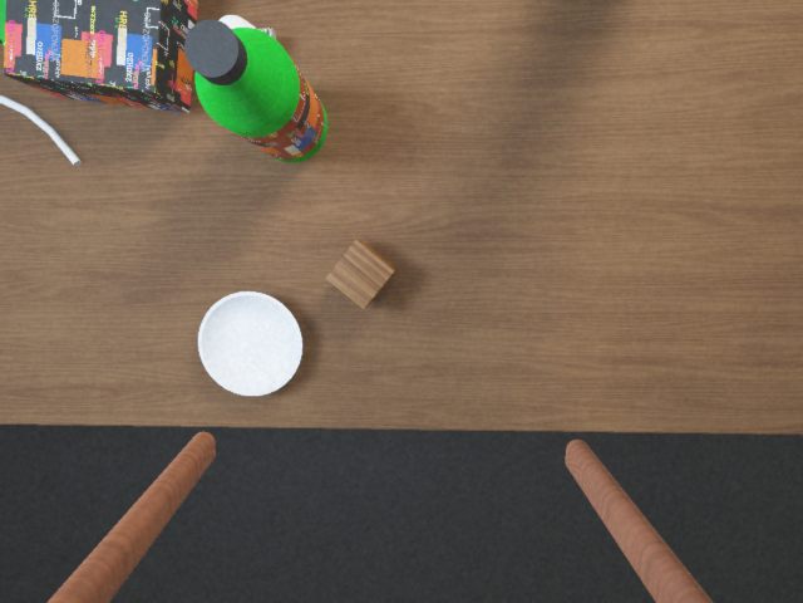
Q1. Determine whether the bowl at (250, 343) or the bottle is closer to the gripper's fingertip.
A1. the bottle

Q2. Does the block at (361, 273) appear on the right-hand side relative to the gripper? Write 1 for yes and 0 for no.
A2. 0

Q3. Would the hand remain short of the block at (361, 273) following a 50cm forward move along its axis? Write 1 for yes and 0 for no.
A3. 0

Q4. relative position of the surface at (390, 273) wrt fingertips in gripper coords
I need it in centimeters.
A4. left: 0.4cm, up: 1.4cm, forward: 25.3cm

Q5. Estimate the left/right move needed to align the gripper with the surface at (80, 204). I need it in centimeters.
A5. left: 28.3cm

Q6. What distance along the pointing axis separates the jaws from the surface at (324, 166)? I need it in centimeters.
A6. 30.5cm

